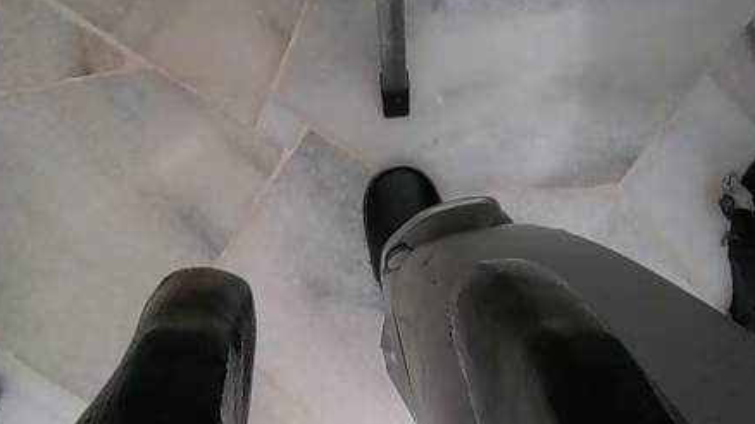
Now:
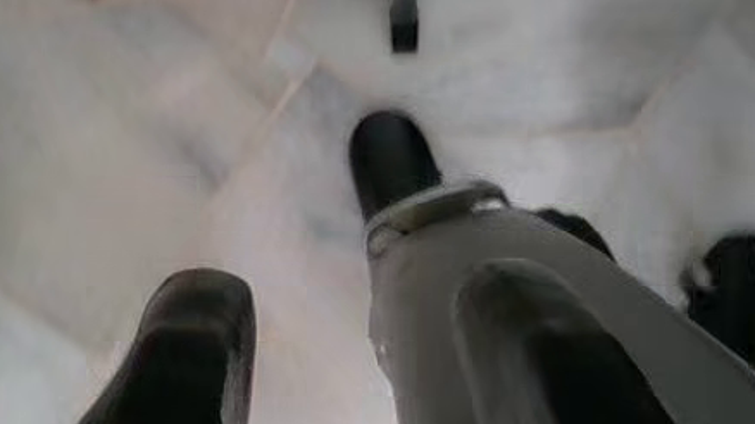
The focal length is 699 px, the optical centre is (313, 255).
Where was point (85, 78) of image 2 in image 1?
[82, 151]
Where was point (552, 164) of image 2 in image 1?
[546, 219]
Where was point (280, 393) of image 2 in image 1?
out of view
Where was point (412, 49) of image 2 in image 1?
[404, 112]
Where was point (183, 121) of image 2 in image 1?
[181, 189]
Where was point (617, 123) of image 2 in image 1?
[610, 177]
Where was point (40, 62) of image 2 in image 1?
[37, 137]
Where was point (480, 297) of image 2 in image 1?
on the gripper
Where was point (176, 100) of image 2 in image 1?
[173, 170]
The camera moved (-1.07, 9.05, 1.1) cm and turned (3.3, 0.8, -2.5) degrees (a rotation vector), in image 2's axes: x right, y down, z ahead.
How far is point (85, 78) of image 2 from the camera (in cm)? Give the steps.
In image 1: (82, 151)
Lens distortion: small
Without the rotation = (82, 151) rotated by (-3.3, -0.8, 2.5) degrees = (77, 181)
Disparity in y = 181 - 78 = 103 px
Pixels from centre = 181 - 255 = -74 px
Depth = (focal length × move down - pixels from centre × move ahead) / disparity = (699 × 9.05 - (-74) × 1.1) / 103 = (6325.95 - (-81.4)) / 103 = 6407.35 / 103 = 62.2 cm
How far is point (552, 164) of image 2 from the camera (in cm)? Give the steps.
In image 1: (546, 219)
Lens distortion: small
Without the rotation = (546, 219) rotated by (-3.3, -0.8, 2.5) degrees = (535, 269)
Disparity in y = 269 - 164 = 105 px
Pixels from centre = 269 - 255 = 14 px
Depth = (focal length × move down - pixels from centre × move ahead) / disparity = (699 × 9.05 - 14 × 1.1) / 105 = (6325.95 - 15.4) / 105 = 6310.55 / 105 = 60.1 cm
